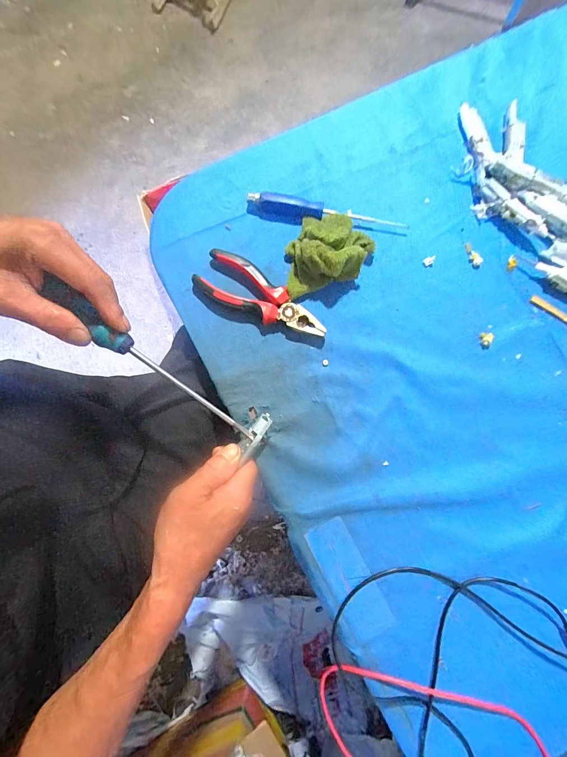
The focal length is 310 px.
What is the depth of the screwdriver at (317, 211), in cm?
37.6
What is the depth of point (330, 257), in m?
0.332
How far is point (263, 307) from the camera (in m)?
0.339
